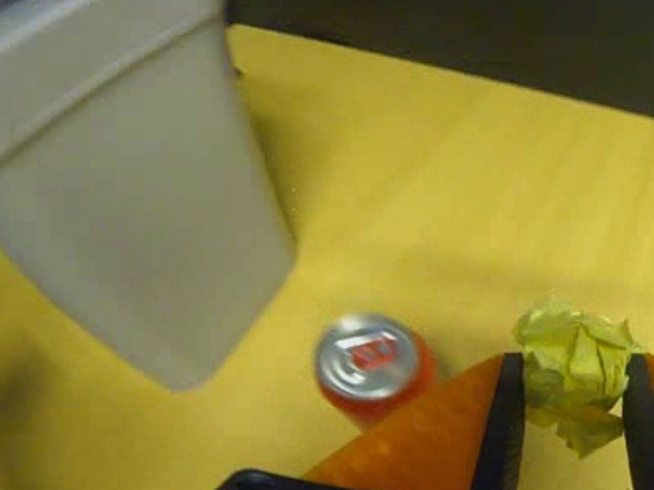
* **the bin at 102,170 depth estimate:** 25.3 cm.
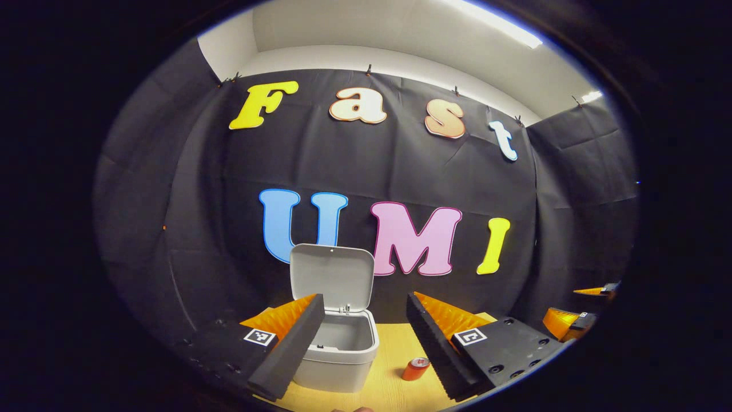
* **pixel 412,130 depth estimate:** 65.9 cm.
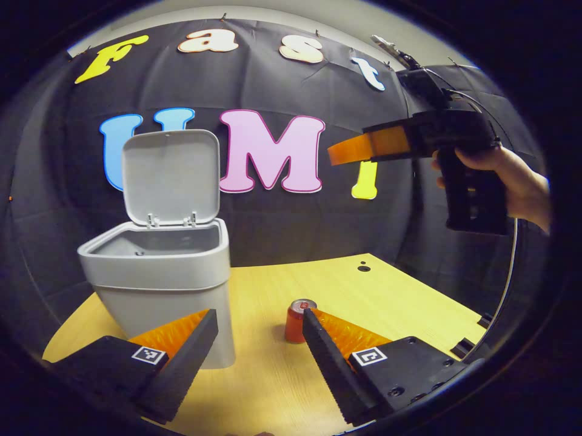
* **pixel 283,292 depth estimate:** 57.2 cm.
